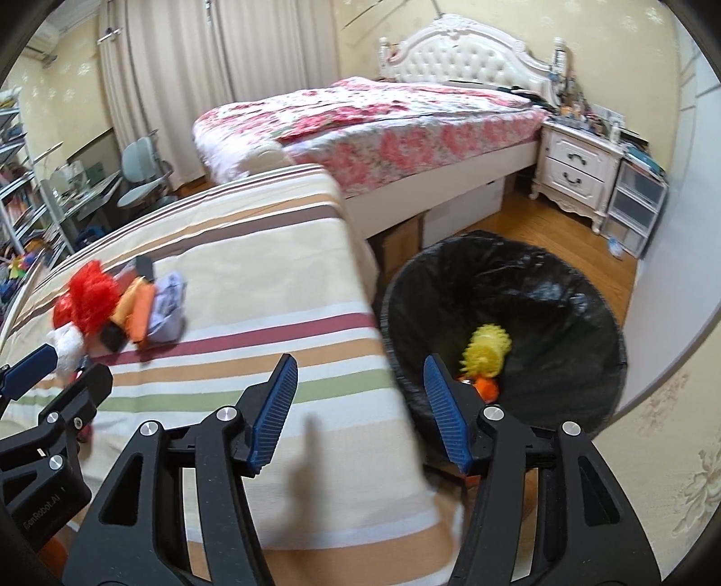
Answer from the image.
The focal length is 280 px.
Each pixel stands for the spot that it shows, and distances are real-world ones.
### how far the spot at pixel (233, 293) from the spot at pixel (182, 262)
0.094 m

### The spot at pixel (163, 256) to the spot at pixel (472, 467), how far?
0.322 m

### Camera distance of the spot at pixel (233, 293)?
0.194 m

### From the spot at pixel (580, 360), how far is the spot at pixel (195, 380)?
0.361 m

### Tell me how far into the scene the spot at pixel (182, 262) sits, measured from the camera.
0.233 m

